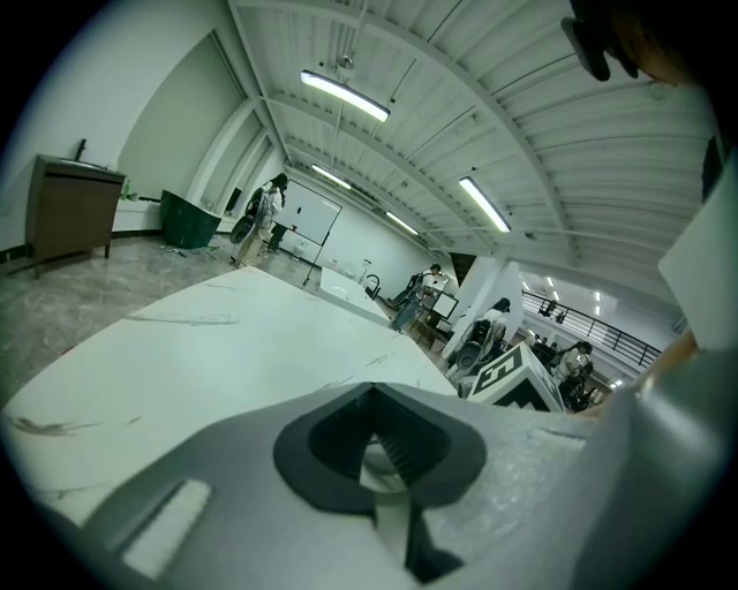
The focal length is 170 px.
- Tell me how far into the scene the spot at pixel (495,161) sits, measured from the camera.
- 157 cm
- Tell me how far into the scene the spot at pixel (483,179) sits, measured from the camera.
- 198 cm
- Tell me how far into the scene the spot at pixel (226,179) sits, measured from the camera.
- 248 cm
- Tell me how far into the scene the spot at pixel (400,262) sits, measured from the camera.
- 476 cm
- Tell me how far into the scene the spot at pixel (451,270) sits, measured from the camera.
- 461 cm
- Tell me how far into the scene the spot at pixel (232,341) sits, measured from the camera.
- 22 cm
